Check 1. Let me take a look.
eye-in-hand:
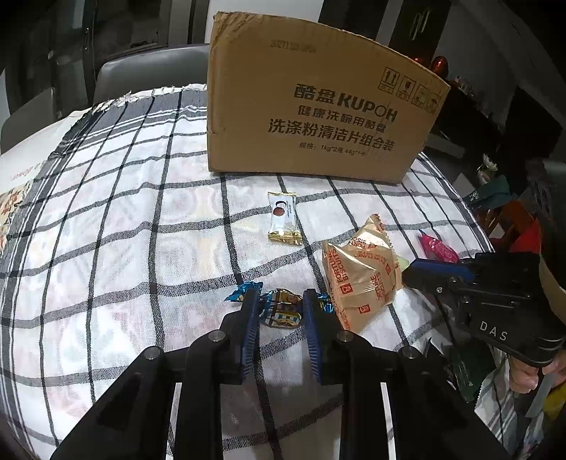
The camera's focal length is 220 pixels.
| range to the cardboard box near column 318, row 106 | 15.3 cm. |
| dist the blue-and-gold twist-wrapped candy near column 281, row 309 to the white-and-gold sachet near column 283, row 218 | 7.8 cm. |
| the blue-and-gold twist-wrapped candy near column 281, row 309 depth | 11.8 cm. |
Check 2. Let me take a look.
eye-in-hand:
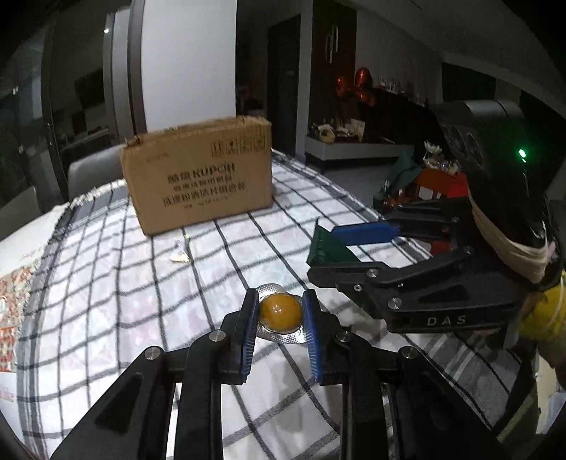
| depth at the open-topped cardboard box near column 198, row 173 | 29.7 cm. |
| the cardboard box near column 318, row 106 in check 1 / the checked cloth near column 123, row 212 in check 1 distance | 19.2 cm. |
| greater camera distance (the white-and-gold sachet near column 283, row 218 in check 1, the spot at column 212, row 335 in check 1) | The white-and-gold sachet near column 283, row 218 in check 1. |
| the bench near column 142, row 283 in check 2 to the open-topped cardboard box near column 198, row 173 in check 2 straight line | 17.7 cm. |
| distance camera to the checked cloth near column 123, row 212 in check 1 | 15.7 cm. |
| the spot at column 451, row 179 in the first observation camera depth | 204.9 cm. |
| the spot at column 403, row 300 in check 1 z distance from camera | 15.7 cm. |
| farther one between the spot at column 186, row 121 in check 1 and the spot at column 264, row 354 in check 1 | The spot at column 186, row 121 in check 1. |
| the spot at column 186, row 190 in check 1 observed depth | 18.5 cm. |
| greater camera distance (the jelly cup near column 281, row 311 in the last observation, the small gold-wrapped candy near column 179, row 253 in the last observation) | The small gold-wrapped candy. |
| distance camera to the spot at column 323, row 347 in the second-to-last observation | 7.3 cm. |
